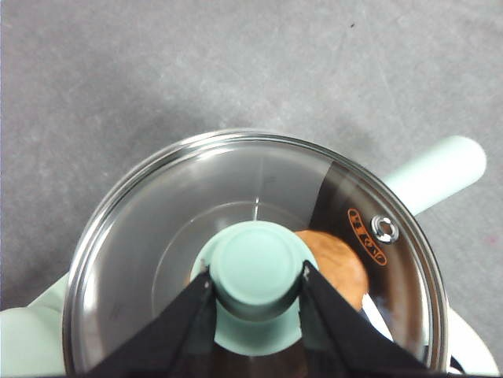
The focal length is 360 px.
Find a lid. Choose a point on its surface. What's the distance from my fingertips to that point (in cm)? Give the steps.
Where the fingertips would meet: at (260, 275), depth ~ 12.3 cm
Lid: at (175, 216), depth ~ 17.8 cm
Forward = object depth - fingertip depth = 17.8 - 12.3 = 5.5 cm
Right of the fingertips ~ -4.2 cm
Down from the fingertips ~ -1.6 cm
Straight-line distance = sqrt(forward**2 + right**2 + down**2) = sqrt(5.5**2 + (-4.2)**2 + (-1.6)**2) = 7.1 cm
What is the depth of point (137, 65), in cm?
36.5
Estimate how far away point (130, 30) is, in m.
0.380
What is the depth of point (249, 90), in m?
0.360
